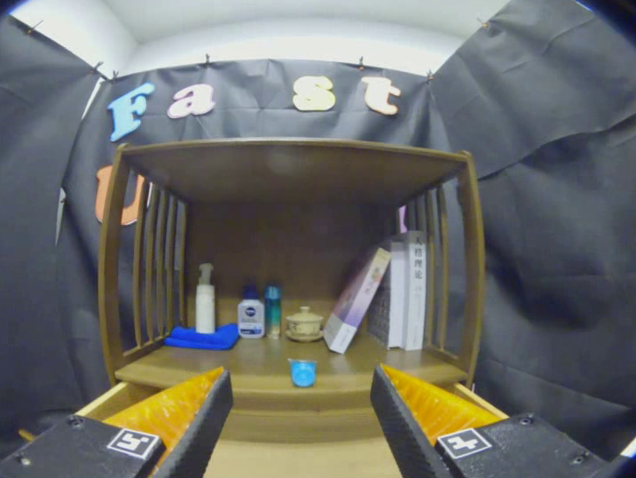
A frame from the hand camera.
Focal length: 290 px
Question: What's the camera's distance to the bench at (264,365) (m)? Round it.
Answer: It's roughly 0.43m from the lens.

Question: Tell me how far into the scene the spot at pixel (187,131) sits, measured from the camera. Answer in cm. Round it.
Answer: Its depth is about 109cm.

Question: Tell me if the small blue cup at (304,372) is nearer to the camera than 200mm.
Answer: No

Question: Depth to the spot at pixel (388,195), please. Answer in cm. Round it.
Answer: Maybe 62cm.

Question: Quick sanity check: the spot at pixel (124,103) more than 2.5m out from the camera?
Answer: No

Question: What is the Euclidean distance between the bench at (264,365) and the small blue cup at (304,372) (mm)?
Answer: About 118mm, straight-line.

